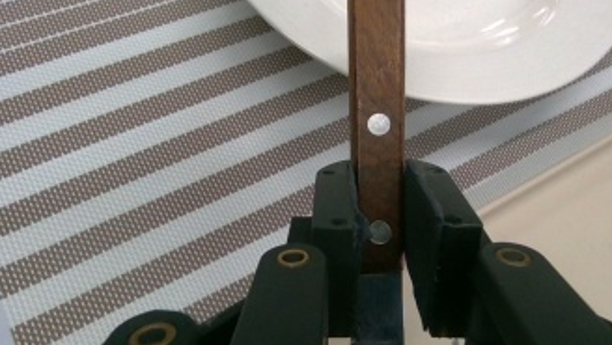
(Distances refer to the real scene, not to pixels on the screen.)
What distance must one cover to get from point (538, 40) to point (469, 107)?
1.66 inches

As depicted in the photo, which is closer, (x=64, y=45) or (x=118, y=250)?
(x=118, y=250)

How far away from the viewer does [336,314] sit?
7.6 cm

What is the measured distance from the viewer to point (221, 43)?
199 millimetres

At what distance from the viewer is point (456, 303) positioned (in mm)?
76

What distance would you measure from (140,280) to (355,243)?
4.57 inches

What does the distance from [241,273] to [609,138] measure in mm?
191

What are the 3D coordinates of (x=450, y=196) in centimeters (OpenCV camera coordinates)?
(2.9, 0.5, 7.9)

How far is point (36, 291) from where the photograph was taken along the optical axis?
156 millimetres

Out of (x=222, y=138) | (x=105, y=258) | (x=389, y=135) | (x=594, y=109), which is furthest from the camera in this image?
(x=594, y=109)

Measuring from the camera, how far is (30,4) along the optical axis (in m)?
0.199

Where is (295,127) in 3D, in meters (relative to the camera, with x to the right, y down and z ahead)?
(-0.004, -0.020, 0.187)

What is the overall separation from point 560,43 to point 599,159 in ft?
0.200

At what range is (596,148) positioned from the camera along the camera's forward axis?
0.628 feet

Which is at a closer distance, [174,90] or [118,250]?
[118,250]

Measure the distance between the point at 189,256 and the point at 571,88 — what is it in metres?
0.209

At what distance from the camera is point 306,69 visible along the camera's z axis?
19.8 cm

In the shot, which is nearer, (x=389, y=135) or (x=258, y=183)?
(x=389, y=135)

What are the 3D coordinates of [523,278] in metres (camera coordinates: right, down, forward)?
(0.036, 0.017, 0.063)

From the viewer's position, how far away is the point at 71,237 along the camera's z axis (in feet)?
0.537

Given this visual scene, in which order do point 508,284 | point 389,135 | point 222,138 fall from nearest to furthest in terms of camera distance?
point 508,284, point 389,135, point 222,138

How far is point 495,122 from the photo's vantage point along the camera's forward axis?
0.645ft

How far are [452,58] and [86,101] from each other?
0.528 feet
